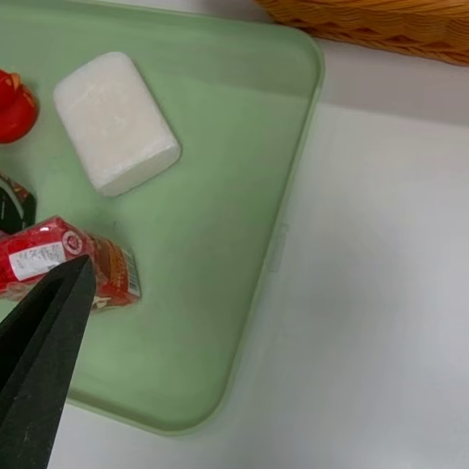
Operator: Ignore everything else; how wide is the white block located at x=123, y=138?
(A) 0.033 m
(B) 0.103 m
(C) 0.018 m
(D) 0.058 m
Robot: (D) 0.058 m
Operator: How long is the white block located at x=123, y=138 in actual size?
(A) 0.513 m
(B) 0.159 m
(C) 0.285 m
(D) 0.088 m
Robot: (D) 0.088 m
